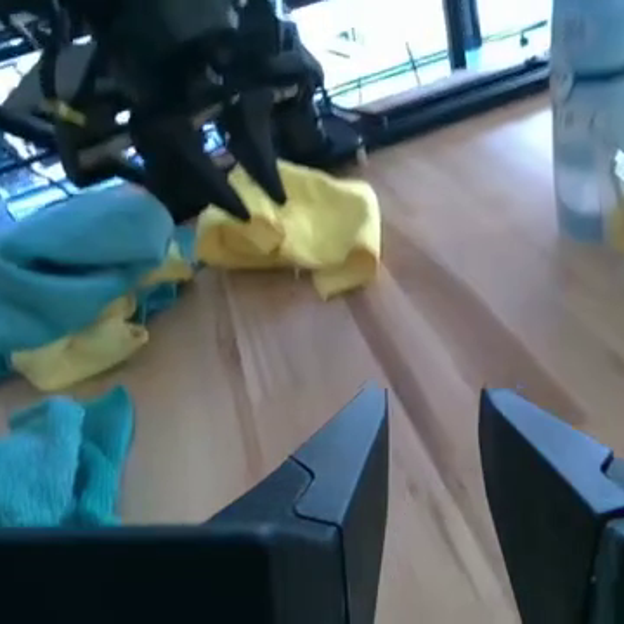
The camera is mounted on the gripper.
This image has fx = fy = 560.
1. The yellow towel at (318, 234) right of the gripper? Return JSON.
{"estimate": false}
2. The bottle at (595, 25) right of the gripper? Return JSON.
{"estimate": true}
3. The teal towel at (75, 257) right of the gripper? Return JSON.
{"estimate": false}
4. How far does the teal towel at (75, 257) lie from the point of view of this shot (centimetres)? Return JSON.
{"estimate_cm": 41.1}
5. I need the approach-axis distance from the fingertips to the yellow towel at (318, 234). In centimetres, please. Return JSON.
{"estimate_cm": 40.0}
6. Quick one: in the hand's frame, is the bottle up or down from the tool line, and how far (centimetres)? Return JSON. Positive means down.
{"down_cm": -9.9}
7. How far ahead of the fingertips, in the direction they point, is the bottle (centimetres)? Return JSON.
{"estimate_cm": 27.9}
